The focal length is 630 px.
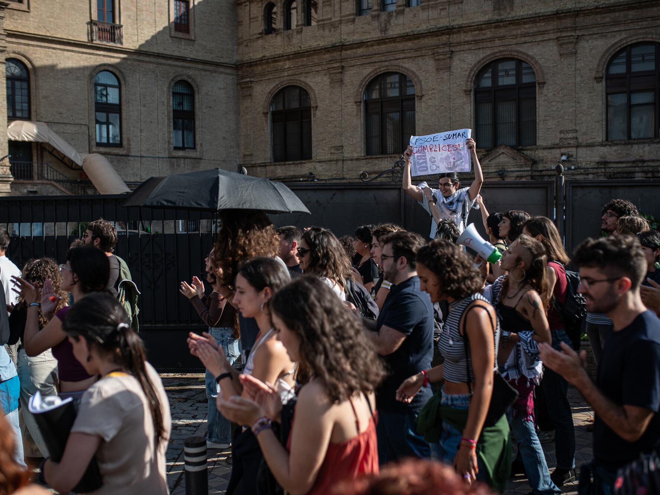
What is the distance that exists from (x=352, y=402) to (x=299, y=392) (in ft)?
0.77

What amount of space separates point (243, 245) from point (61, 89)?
25.4 meters

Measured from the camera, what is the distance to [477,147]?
25732 mm

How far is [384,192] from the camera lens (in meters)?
10.5

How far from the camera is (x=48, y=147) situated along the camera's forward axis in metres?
26.9

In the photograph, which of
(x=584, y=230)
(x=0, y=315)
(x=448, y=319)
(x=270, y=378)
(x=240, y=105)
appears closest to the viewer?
(x=270, y=378)

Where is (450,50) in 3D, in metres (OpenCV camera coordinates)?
(4.85, -7.94, 25.30)

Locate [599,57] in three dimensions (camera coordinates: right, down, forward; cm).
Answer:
(986, -696, 2295)

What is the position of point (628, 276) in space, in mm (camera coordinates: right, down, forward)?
(1334, 130, 2801)

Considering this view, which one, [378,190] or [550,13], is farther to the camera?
[550,13]

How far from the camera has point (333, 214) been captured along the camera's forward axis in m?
10.6

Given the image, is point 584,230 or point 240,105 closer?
point 584,230

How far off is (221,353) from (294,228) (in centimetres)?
322

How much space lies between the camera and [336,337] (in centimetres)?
268

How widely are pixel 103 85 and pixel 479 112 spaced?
1633cm

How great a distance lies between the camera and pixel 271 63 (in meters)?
29.7

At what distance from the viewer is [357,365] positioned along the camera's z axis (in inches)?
104

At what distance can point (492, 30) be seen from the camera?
80.4 ft

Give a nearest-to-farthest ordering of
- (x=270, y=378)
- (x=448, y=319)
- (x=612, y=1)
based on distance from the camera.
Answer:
(x=270, y=378) < (x=448, y=319) < (x=612, y=1)

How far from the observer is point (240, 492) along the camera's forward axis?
10.5 feet

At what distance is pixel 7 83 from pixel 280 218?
20781 mm

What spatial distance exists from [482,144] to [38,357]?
2245cm

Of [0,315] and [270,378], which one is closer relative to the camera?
[270,378]
